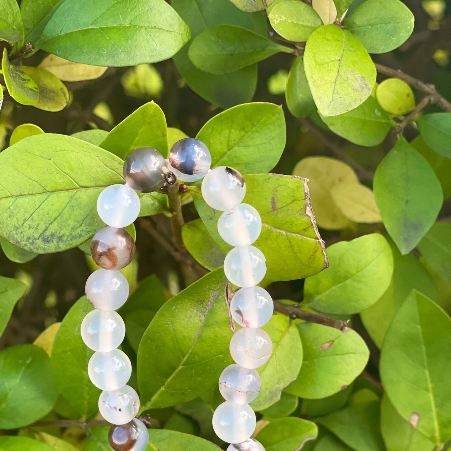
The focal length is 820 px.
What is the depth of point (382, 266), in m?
0.18
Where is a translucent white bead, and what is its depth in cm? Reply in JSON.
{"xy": [252, 307], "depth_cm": 15.3}
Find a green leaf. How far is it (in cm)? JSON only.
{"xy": [45, 192], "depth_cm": 14.9}
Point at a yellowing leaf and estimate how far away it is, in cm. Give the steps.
Pixel: (356, 202)
Edge pixels: (334, 186), (380, 221)
Apparent span = √((380 − 334)² + (221 − 186)²) = 58 px
Real span ≈ 1.4 cm
Depth = focal length × real span ÷ apparent span = 820 × 1.4 ÷ 58 = 19.8 cm
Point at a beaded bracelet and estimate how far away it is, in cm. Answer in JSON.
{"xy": [233, 377], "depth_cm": 15.9}
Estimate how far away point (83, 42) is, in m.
0.15
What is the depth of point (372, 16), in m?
0.16
